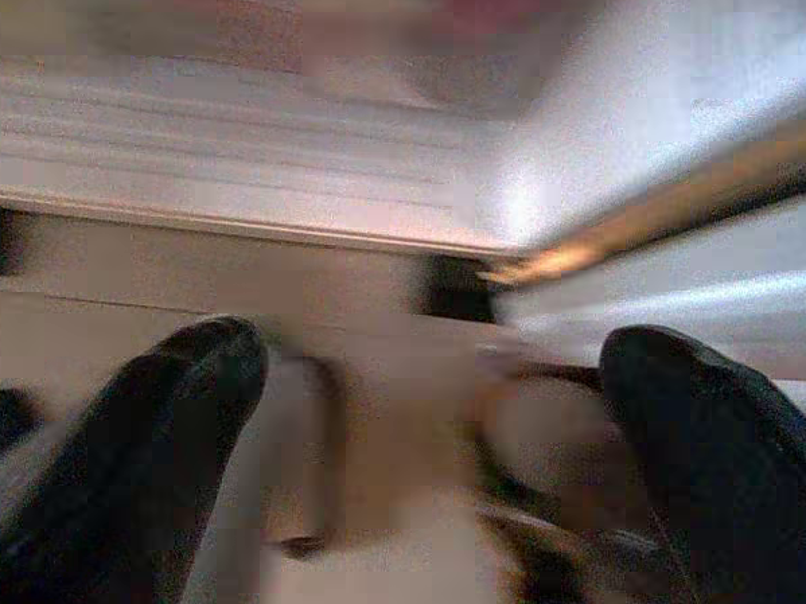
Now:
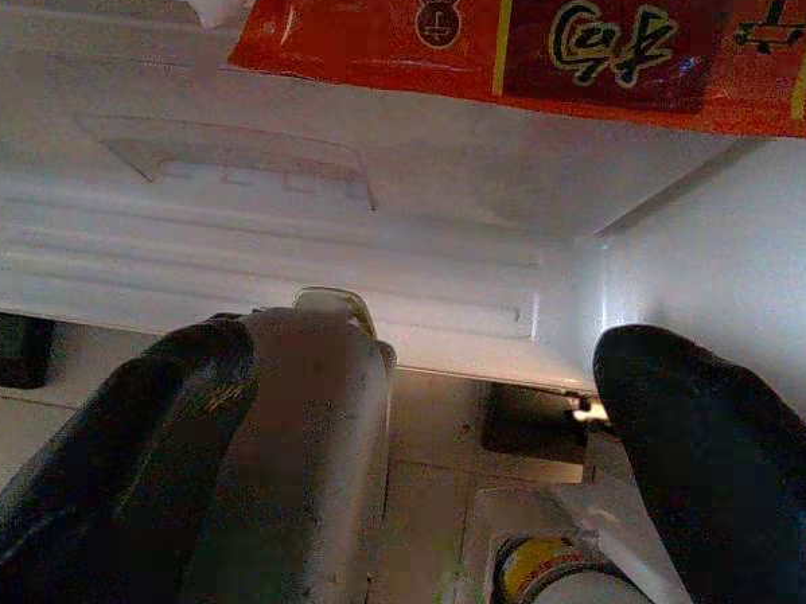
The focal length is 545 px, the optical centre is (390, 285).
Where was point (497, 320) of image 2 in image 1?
[426, 192]
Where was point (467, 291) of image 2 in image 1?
[401, 167]
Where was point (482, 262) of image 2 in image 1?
[413, 143]
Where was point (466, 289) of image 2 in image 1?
[400, 166]
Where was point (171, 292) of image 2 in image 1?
[144, 172]
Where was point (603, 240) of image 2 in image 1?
[511, 123]
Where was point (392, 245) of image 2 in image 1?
[338, 129]
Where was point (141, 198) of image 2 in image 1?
[115, 89]
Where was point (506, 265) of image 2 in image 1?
[433, 146]
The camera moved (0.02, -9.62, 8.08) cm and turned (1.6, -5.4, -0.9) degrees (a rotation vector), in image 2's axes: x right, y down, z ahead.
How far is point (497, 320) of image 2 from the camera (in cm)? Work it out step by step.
In image 1: (426, 192)
Lens distortion: small
With the camera's turn undone = (426, 192) rotated by (-1.6, 5.4, 0.9) degrees = (479, 208)
Disparity in y = 208 - 320 = -112 px
Pixels from centre = 208 - 285 = -77 px
Depth = (focal length × move down - pixels from centre × move ahead) / disparity = (545 × (-9.62) - (-77) × 8.08) / (-112) = (-5242.9 - (-622.16)) / (-112) = -4620.74 / (-112) = 41.3 cm
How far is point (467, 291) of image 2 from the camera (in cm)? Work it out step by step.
In image 1: (401, 167)
Lens distortion: small
With the camera's turn undone = (401, 167) rotated by (-1.6, 5.4, 0.9) degrees = (454, 183)
Disparity in y = 183 - 291 = -108 px
Pixels from centre = 183 - 285 = -102 px
Depth = (focal length × move down - pixels from centre × move ahead) / disparity = (545 × (-9.62) - (-102) × 8.08) / (-108) = (-5242.9 - (-824.16)) / (-108) = -4418.74 / (-108) = 40.9 cm
